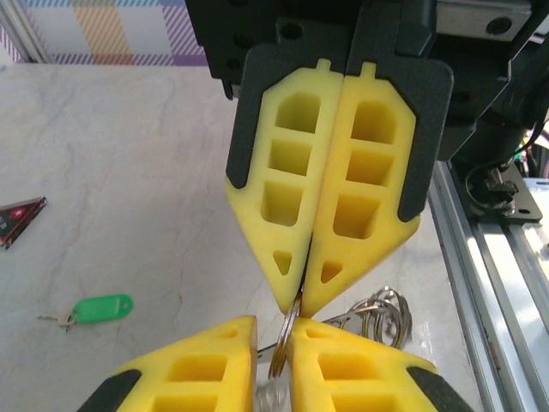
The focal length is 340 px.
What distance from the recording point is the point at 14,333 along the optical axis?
0.28m

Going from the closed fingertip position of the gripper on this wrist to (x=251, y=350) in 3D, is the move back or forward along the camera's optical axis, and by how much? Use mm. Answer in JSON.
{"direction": "back", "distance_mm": 19}

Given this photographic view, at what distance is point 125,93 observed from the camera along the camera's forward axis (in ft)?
1.79

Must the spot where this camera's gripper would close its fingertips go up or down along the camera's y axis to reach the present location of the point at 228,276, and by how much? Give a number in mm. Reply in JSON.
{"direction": "down", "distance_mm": 29}

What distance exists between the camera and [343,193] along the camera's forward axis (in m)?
0.08

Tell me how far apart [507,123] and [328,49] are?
0.33 m

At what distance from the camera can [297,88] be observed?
0.282 feet

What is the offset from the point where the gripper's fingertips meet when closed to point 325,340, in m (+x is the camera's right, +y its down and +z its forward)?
(0.012, -0.005, -0.018)

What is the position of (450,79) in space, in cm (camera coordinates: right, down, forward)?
(4.4, -3.1, 8.1)

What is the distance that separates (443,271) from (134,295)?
0.28 metres

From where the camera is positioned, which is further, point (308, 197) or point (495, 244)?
point (495, 244)

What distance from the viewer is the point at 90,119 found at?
49.8 cm

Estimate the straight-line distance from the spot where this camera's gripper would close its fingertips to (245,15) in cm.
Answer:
9.2

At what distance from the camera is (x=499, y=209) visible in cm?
33.0

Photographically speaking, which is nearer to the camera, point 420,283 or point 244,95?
point 244,95

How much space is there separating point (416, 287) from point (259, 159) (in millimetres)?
260

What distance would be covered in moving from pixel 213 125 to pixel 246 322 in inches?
16.65

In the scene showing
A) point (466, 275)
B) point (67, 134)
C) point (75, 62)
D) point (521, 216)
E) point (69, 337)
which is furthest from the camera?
point (75, 62)

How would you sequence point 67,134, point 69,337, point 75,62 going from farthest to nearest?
point 75,62
point 67,134
point 69,337

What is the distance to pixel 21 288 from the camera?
307 millimetres

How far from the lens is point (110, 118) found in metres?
0.50

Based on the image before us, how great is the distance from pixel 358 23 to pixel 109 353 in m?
0.28

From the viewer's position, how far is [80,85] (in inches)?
22.54

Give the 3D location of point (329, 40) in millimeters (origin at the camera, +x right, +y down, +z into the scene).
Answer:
(16, -44, 88)

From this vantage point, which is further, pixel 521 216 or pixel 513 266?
pixel 521 216

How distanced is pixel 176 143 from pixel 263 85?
0.39 metres

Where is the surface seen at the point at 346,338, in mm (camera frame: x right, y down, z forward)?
(17, 30, 76)
